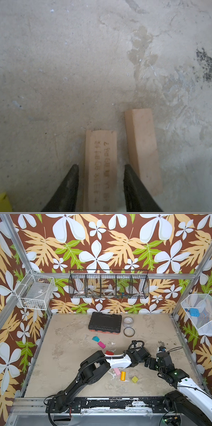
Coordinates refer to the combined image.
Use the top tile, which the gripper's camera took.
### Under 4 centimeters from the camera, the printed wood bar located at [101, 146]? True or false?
false

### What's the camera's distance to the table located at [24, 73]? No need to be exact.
about 10 centimeters

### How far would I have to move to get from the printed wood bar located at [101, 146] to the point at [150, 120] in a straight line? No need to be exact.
about 6 centimeters

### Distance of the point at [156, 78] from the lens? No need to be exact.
about 16 centimeters

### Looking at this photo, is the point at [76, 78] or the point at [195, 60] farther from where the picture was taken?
the point at [195, 60]

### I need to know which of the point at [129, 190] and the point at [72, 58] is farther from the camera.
the point at [72, 58]

